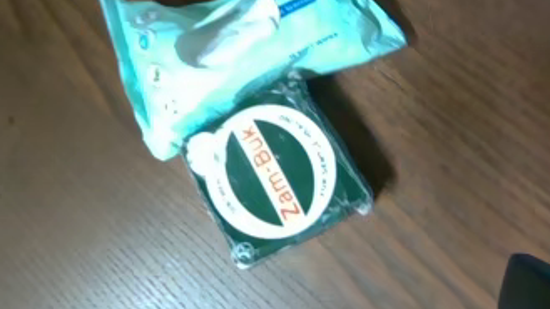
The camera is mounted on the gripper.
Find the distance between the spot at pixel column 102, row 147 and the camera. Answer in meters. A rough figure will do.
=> Depth: 0.27m.
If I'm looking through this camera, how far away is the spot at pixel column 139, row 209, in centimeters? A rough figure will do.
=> That's 26cm.
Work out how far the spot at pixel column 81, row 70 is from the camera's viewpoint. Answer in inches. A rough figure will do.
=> Maybe 11in.
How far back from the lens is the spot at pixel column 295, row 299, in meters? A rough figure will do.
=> 0.25m.
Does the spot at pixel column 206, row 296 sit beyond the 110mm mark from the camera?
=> yes
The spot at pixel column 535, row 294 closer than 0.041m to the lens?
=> no
